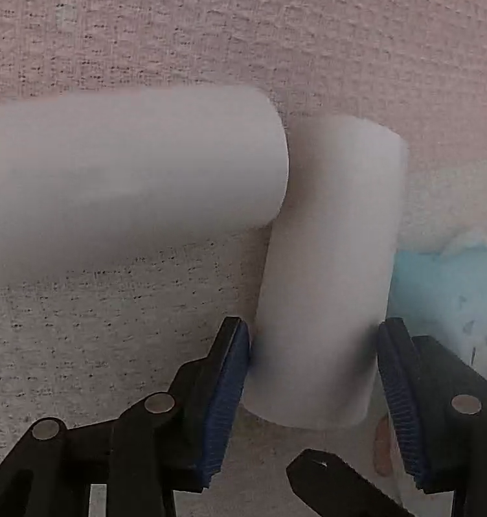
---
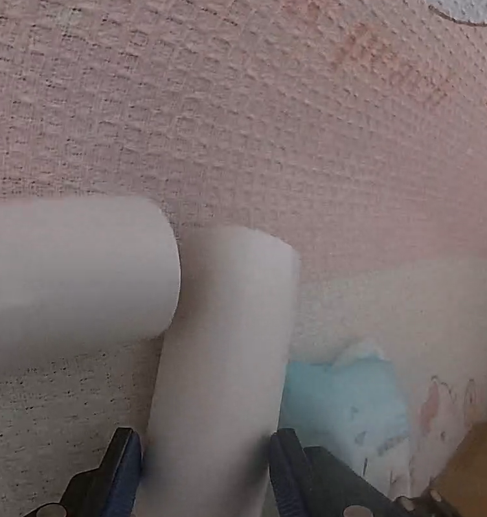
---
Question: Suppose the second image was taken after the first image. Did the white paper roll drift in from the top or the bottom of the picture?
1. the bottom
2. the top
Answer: 2

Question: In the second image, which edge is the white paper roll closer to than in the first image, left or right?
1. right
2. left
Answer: 2

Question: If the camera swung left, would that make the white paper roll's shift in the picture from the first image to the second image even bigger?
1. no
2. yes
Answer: 1

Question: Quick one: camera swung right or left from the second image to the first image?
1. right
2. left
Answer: 2

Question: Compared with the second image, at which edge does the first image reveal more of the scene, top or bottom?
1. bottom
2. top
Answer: 1

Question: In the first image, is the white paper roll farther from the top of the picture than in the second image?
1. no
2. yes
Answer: 1

